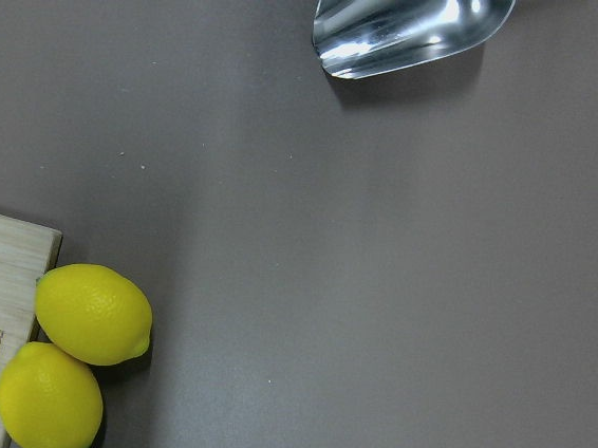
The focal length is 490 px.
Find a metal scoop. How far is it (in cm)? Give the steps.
Position in the image: (363, 37)
Edge pixels: (313, 39), (486, 39)
Apparent size = 486 − 313 = 173 px
Actual size ≈ 12.8 cm
Distance = focal length × actual size / apparent size = 490 × 12.8 / 173 = 36.3 cm
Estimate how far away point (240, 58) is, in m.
0.394
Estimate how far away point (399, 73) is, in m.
0.397
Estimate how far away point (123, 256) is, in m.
0.394
